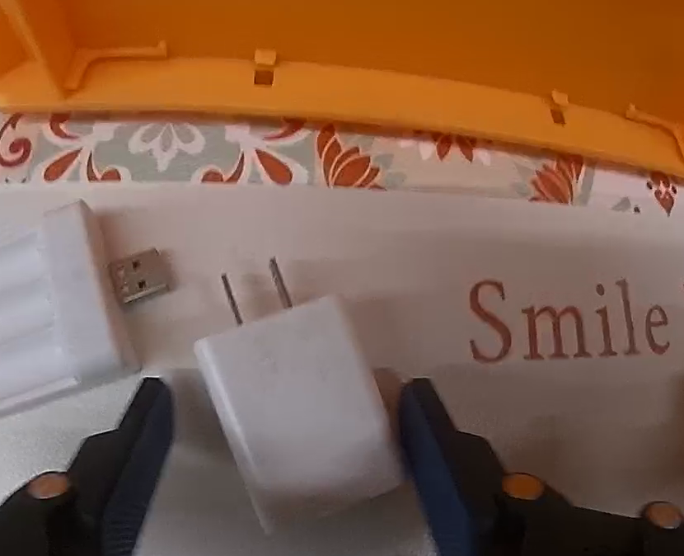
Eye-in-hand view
camera range to the spot at (x=63, y=488) ... 71 mm
the spot at (x=461, y=147) camera depth ... 160 mm
the spot at (x=49, y=302) range from camera ... 118 mm
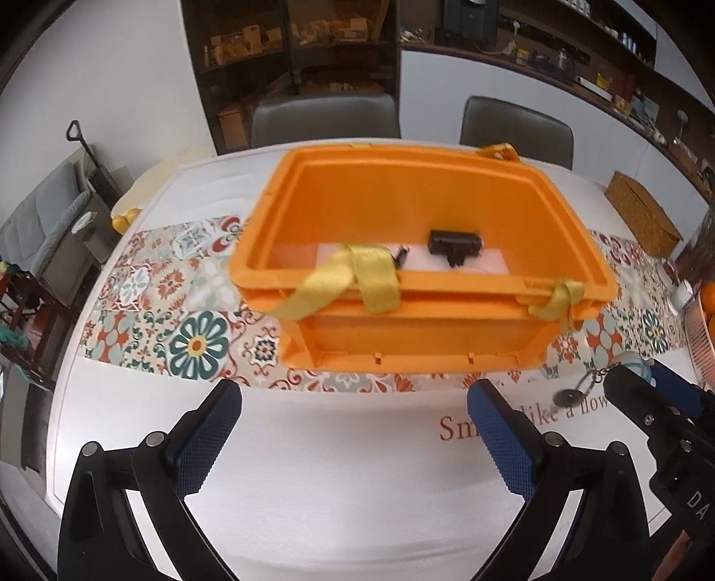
camera range to the spot at (x=552, y=205) ... 218 mm
the spot at (x=348, y=343) camera depth ... 245 mm
the spot at (x=377, y=206) range from camera ... 305 mm
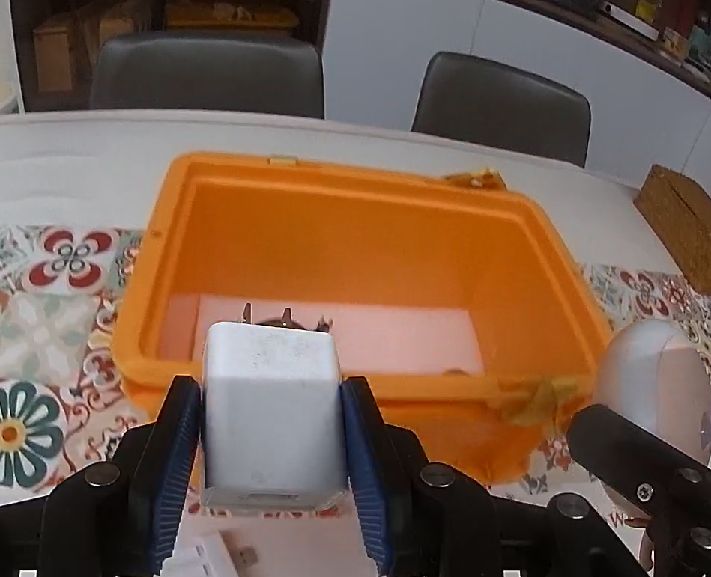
camera range to the spot at (x=484, y=41) ... 1070 mm
the spot at (x=302, y=48) camera depth ... 663 mm
the spot at (x=297, y=124) range from camera ... 680 mm
